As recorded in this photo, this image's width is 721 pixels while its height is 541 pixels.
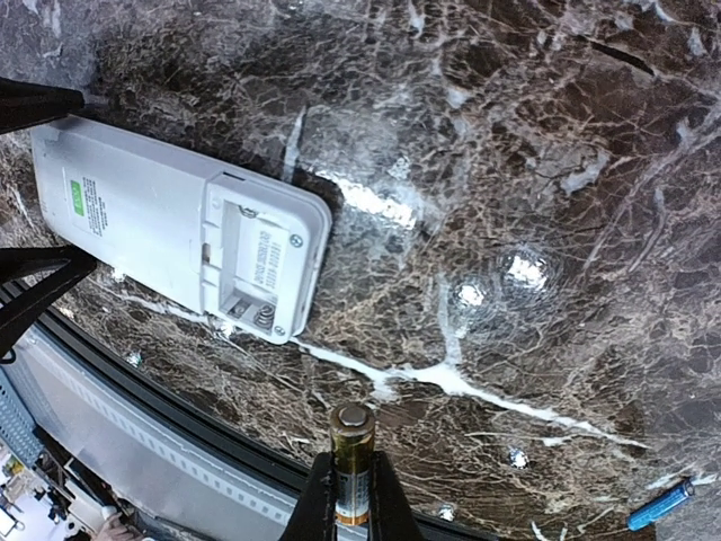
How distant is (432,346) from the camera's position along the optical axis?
127 mm

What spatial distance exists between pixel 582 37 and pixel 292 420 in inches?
7.45

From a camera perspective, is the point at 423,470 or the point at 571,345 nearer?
the point at 571,345

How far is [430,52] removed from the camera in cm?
8.1

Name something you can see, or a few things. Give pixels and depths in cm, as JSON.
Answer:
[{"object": "batteries", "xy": [352, 445], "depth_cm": 8.0}, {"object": "remote", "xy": [159, 225], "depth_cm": 11.5}]

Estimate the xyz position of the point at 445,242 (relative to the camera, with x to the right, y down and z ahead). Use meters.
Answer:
(0.027, -0.008, 0.106)

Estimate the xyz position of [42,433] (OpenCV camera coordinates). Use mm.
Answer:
(-610, 321, 550)

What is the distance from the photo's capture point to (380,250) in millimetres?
114

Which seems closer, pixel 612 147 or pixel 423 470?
pixel 612 147

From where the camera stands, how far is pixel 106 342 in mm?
213

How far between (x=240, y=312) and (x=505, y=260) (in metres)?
0.09

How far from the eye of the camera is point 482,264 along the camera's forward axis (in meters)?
0.11

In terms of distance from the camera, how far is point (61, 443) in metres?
0.53

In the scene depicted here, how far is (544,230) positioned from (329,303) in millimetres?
73

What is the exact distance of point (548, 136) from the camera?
8.2 cm

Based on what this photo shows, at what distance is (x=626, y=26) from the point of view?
61mm

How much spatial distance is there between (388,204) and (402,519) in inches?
3.09

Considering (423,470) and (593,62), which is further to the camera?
(423,470)
